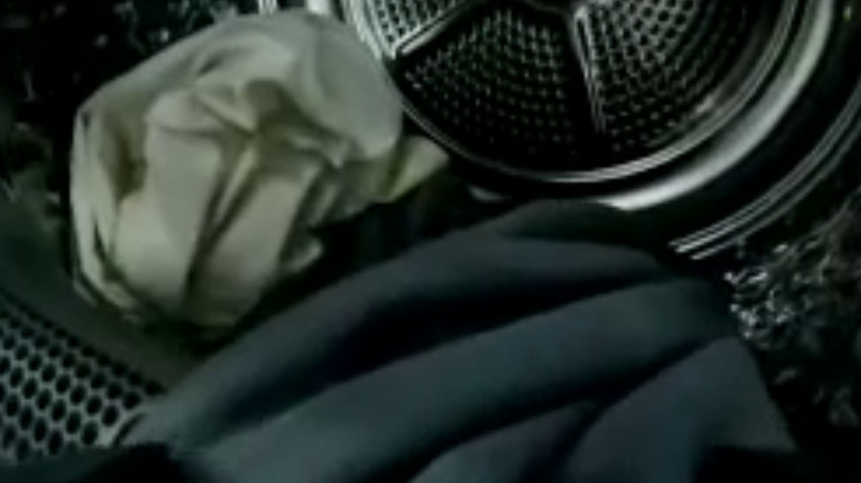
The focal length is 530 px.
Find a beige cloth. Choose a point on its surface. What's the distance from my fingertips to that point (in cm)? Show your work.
Where the fingertips would meet: at (394, 443), depth ≈ 10.7 cm
Beige cloth: at (229, 169), depth ≈ 21.4 cm
Ahead = object depth − fingertip depth = 21.4 − 10.7 = 10.7 cm
Right of the fingertips ≈ -7.6 cm
Down from the fingertips ≈ -6.4 cm
Total distance = √(ahead² + right² + down²) = √(10.7² + (-7.6)² + (-6.4)²) = 14.6 cm
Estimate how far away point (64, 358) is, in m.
0.143
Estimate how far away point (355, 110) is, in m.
0.252
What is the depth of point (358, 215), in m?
0.268
